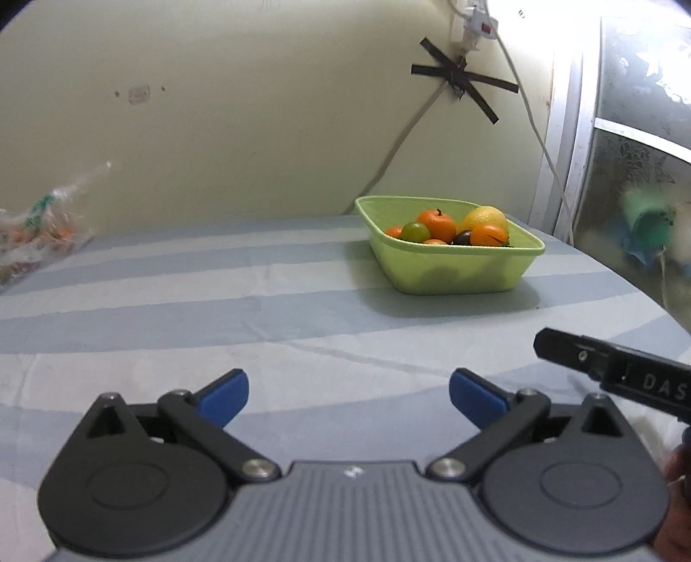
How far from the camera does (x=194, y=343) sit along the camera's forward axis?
0.209m

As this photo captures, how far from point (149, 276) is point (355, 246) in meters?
0.234

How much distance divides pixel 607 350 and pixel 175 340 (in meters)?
0.257

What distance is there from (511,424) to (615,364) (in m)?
0.068

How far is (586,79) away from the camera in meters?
0.409

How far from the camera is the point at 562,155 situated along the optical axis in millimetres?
515

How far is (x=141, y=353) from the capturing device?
7.54 inches

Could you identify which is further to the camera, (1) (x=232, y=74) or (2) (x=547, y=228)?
(2) (x=547, y=228)

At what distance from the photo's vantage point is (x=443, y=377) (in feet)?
0.649

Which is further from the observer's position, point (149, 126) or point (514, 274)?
point (149, 126)

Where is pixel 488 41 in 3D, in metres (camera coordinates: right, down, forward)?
(0.237, -0.453, 0.397)

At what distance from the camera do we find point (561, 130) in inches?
19.21

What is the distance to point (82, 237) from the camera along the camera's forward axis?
0.360 m

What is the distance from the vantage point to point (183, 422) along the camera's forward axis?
7.4cm

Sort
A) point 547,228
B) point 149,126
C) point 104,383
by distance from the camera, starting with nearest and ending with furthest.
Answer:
point 104,383
point 149,126
point 547,228

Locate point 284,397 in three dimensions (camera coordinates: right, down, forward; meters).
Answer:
(-0.040, 0.057, 0.177)

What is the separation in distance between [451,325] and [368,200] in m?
0.195

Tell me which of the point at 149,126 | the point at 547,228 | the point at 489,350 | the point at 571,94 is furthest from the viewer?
the point at 547,228

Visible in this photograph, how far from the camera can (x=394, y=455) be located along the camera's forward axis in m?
0.149

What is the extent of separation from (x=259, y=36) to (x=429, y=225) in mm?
359

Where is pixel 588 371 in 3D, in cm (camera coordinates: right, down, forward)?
(10.4, 3.2, 11.2)

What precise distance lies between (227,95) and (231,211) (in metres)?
0.177

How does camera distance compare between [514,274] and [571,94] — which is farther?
[571,94]
